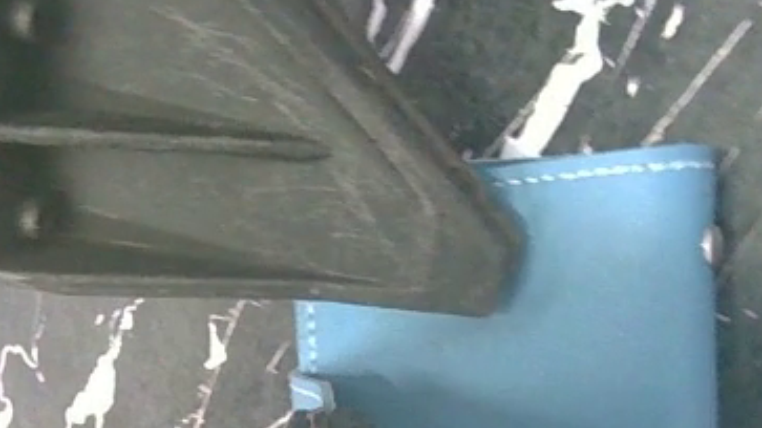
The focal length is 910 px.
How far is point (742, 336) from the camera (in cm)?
14.9
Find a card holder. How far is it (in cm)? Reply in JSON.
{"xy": [588, 345], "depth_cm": 14.5}
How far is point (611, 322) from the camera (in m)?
0.144
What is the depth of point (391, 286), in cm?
14.4
